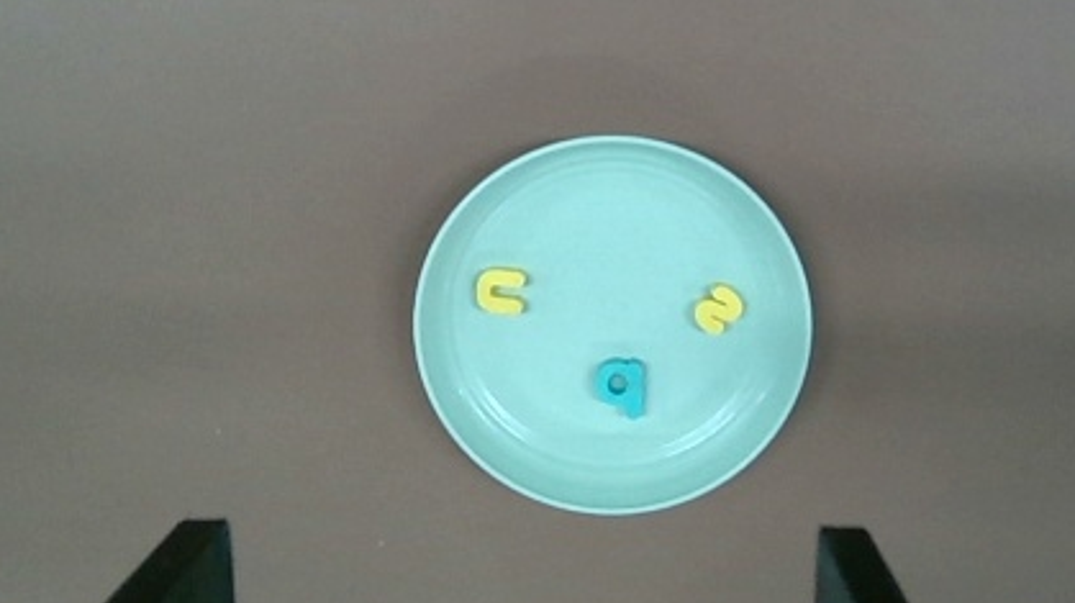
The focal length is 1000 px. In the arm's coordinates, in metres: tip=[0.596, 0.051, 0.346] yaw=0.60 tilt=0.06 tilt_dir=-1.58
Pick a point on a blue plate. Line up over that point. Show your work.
Blue plate: pixel (611, 296)
Going straight down, the gripper lands at: (593, 193)
Gap right in the picture ≈ 0.009 m
Gap up in the picture ≈ -0.054 m
Picture right, in the arm's axes = (cos(yaw), sin(yaw)) = (cos(0.60), sin(0.60)) = (0.825, 0.565)
Picture up, in the arm's axes = (-sin(yaw), cos(yaw)) = (-0.565, 0.825)
Move = gap right · picture right + gap up · picture up = 0.009 · (0.825, 0.565) + (-0.054) · (-0.565, 0.825) = (0.038, -0.039) m
Target = tip + move = (0.596, 0.051) + (0.038, -0.039) = (0.634, 0.012) m
Length of the move = √(0.038² + (-0.039)²) = 0.054 m
Lined up already (within 0.02 m)? 0.054 ≥ 0.02, so no
